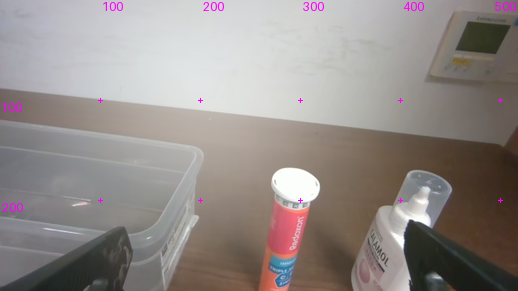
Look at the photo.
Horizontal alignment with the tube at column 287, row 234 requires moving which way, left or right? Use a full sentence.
To center on the tube at column 287, row 234, the arm must translate right.
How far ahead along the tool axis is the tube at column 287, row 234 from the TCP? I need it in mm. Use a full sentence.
For the fingertips to be even with the tube at column 287, row 234, the arm must advance 78mm.
